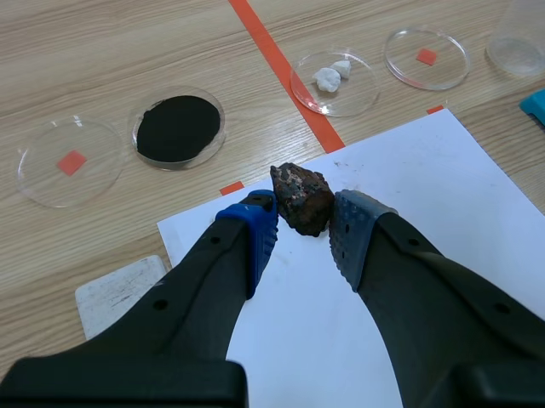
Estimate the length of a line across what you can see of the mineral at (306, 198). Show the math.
Real size ≈ 2.2 cm
Edges: (278, 204), (332, 193)
Size in pixels = sqrt((332 - 278)^2 + (204 - 193)^2) = 55 px
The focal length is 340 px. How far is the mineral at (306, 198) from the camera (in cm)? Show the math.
Distance = focal length * real size / size in pixels = 340 * 2.2 / 55 = 13.6 cm
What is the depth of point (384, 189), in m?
0.28
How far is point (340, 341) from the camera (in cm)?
23.0
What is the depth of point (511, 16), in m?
0.33
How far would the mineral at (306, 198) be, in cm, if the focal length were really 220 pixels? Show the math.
Distance = focal length * real size / size in pixels = 220 * 2.2 / 55 = 8.8 cm
